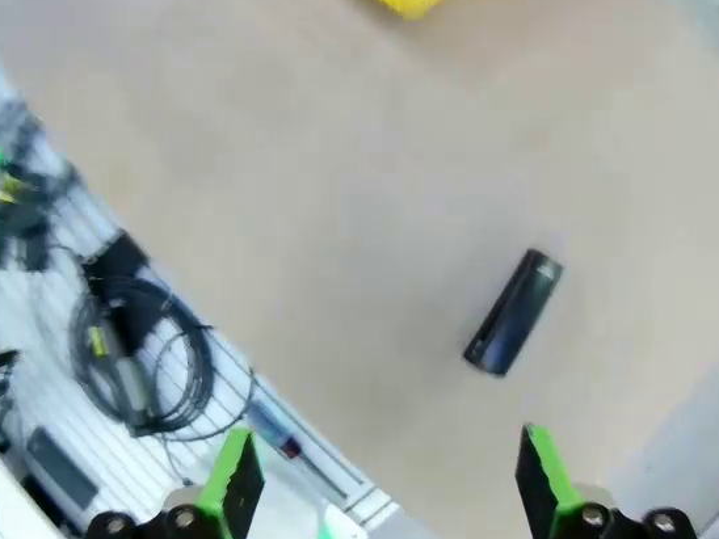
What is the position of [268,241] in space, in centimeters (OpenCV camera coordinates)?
(-8.6, -2.6, 44.4)

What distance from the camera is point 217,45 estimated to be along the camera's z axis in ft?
1.44

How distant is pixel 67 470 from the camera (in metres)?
0.62

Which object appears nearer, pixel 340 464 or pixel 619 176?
pixel 619 176

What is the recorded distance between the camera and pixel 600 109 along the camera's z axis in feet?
1.34

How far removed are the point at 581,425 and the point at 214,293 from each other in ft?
1.28

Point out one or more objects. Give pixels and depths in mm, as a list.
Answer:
- black stapler (513,314): 385 mm

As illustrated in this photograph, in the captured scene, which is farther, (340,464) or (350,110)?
(340,464)

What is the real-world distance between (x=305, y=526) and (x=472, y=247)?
0.43 meters

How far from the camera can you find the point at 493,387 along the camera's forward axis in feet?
1.42

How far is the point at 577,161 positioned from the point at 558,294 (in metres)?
0.13

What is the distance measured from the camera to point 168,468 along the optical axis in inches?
24.09

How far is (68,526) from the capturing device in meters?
0.64

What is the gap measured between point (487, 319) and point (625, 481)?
132.3cm

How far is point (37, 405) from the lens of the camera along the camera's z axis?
63.5cm

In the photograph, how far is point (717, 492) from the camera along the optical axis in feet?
4.10

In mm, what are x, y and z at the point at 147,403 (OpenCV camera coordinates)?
(-285, 176, 576)
